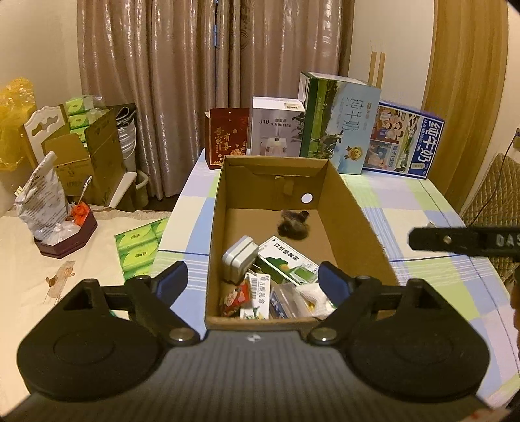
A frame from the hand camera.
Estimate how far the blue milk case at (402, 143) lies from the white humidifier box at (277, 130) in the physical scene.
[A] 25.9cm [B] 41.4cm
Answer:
B
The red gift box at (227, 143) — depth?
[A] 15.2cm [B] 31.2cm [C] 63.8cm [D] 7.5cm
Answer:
C
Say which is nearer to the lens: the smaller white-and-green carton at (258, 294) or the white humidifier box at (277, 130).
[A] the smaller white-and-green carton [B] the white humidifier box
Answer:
A
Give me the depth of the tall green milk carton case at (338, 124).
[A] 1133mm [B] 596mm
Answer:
B
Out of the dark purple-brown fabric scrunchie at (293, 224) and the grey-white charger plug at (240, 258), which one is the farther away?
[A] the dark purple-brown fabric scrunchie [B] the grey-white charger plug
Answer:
A
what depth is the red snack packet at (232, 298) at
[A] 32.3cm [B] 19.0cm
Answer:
A
